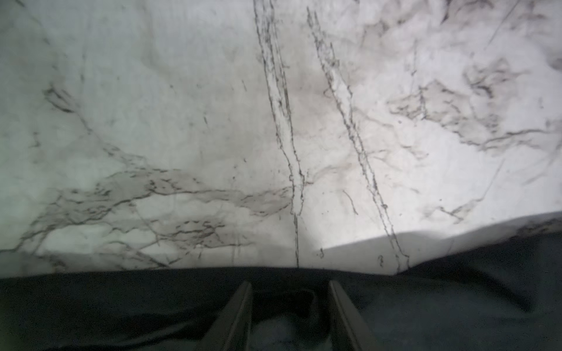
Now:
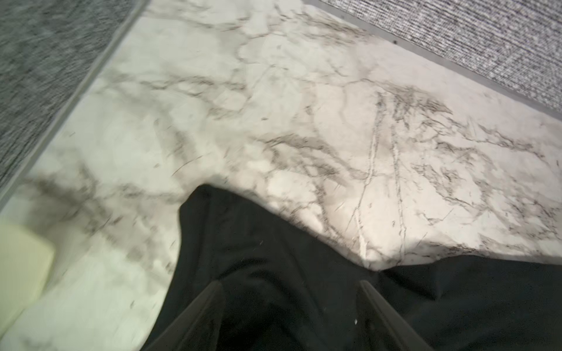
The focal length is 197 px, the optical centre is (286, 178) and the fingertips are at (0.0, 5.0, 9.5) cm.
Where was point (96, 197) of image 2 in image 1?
out of view
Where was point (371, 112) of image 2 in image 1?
[236, 4]
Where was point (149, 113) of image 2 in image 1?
out of view
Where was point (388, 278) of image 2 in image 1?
out of view
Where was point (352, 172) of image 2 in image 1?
[255, 204]
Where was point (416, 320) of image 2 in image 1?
out of view
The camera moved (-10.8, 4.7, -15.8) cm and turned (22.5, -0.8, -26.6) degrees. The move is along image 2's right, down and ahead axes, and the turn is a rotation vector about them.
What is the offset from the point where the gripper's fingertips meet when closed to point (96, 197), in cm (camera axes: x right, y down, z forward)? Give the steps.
Same point in image 1: out of view, so can't triangulate
Depth by eye ≈ 21.2 cm
Right of the camera ≈ -20.7 cm
Down from the camera ≈ 1.9 cm
Offset = (right, down, depth) - fingertips = (-20.7, 1.9, 21.2) - (0.0, 5.0, 9.5) = (-20.7, -3.1, 11.7) cm
Between the fingers? no
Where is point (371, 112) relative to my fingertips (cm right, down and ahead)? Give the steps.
Same point in image 1: (236, 4)
Lens distortion: small
Corrected for the turn = (236, 4) rotated by (-22.5, 0.8, 26.6) degrees = (299, 106)
Shift in x = 299 - 371 = -72 px
Pixels from centre = 299 - 286 = 13 px
Depth = (focal length * move right - pixels from centre * move ahead) / shift = (197 * (-10.8) - 13 * (-15.8)) / (-72) = (-2127.6 - (-205.4)) / (-72) = -1922.2 / (-72) = 26.7 cm
Right of the camera ≈ 11.5 cm
Down from the camera ≈ -8.5 cm
Offset = (right, down, depth) - fingertips = (11.5, -8.5, 26.7) - (0.0, 5.0, 9.5) = (11.5, -13.5, 17.2) cm
Between the fingers? no
